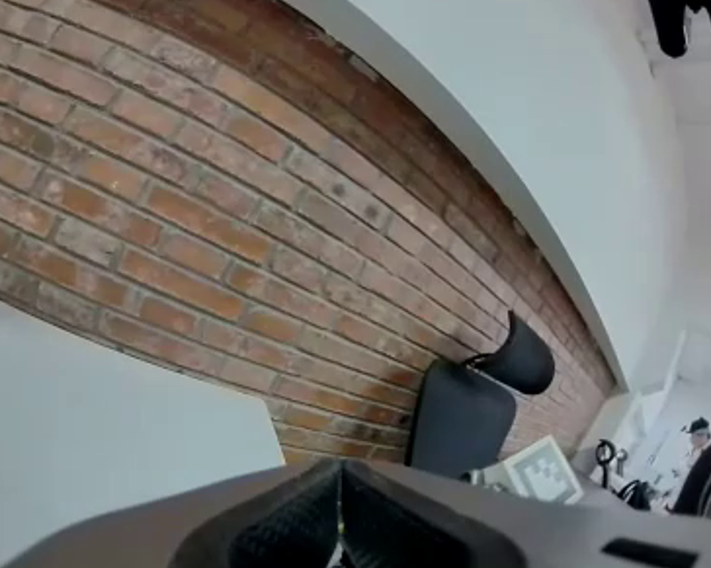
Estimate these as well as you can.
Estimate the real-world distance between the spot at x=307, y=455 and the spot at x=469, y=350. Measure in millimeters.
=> 556 mm.
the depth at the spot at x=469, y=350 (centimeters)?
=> 85.2 cm.
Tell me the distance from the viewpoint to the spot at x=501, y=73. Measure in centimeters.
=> 52.7 cm.
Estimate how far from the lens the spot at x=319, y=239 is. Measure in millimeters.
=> 572 mm.
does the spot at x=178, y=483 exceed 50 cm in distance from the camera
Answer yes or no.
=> No.
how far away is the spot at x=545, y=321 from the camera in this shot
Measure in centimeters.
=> 103.5 cm.
